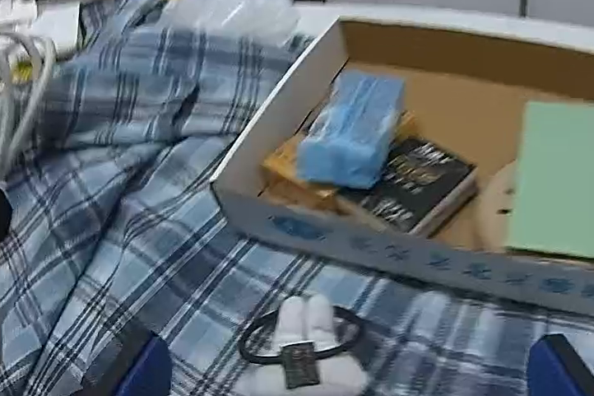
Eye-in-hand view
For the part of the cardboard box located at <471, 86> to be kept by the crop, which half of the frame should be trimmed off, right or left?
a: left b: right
a
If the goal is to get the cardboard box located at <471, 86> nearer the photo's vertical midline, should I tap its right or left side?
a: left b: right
b
